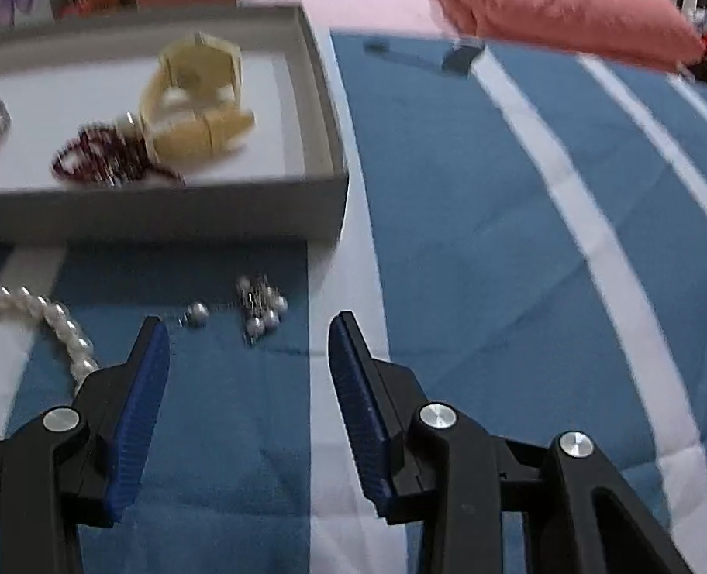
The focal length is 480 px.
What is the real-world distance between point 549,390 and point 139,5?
1.99 metres

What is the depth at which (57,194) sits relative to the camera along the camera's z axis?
0.497 feet

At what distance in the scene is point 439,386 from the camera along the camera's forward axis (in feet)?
0.53

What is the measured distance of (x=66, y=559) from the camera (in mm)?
48

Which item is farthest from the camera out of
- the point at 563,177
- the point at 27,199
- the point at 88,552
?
the point at 563,177

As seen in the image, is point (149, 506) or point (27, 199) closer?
point (149, 506)

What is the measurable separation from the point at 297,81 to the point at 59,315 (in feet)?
0.66

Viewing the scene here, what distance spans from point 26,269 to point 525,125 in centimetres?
28.6

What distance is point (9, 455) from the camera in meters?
0.06

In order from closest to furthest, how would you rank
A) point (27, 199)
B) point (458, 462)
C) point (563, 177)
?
1. point (458, 462)
2. point (27, 199)
3. point (563, 177)

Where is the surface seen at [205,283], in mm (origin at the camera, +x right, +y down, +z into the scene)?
(-56, -1, 177)

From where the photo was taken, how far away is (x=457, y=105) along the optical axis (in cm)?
28.3

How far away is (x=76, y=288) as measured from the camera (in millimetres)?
165

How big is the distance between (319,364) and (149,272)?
0.08 metres

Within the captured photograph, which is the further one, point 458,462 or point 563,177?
point 563,177

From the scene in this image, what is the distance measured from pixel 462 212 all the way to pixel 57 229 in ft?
0.59

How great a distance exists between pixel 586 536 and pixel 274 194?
148 millimetres

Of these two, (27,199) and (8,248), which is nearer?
(27,199)

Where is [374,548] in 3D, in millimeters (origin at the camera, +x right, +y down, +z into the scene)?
(10, 77, 126)

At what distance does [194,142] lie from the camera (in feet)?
0.68

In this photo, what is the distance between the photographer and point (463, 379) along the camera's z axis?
0.17 meters

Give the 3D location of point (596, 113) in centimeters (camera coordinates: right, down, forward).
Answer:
(18.5, -11.5, 30.4)

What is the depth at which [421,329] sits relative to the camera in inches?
6.93
